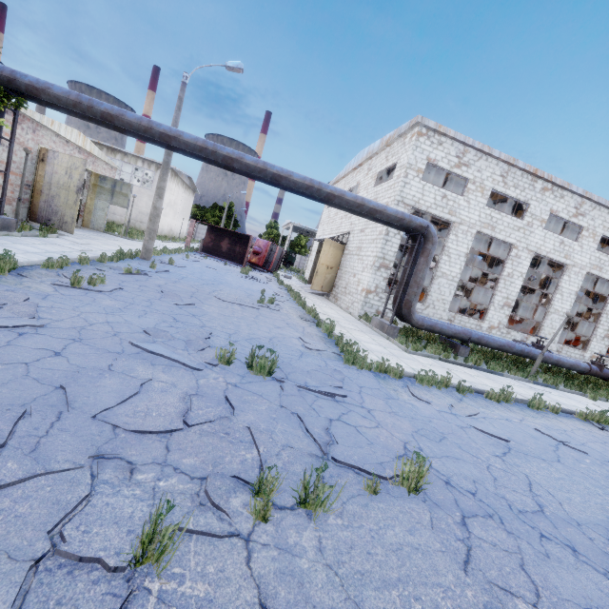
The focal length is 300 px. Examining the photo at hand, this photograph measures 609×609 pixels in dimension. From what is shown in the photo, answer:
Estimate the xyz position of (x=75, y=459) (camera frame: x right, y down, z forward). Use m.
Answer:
(-1.92, 1.30, 2.55)

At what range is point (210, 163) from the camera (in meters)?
12.1

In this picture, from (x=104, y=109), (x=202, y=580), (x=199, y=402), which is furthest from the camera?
(x=104, y=109)

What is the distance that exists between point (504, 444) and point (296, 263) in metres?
75.6

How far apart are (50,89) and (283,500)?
13.7m

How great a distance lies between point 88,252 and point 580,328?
2272 inches

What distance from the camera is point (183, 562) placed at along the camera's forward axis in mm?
2031

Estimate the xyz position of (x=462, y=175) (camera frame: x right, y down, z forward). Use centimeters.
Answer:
(912, -742, 1753)

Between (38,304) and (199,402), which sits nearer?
(199,402)

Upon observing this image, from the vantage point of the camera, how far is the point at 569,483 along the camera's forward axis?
4.82 m

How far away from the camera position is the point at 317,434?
4008mm

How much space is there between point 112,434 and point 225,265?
925 inches

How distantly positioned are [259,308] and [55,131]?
15.6 m

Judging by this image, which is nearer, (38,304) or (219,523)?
(219,523)

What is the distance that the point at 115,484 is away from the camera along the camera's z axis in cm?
243

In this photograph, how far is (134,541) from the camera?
2016 mm

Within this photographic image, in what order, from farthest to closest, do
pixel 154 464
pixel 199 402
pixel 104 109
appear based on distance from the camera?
pixel 104 109, pixel 199 402, pixel 154 464

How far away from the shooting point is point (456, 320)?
757 inches

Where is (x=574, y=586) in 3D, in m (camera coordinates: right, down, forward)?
(2.49, 2.61, 2.81)

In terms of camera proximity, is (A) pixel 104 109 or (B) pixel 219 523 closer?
(B) pixel 219 523

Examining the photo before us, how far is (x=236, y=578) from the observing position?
6.70ft

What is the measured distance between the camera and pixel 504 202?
23531 millimetres

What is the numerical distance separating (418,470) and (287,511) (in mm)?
1624
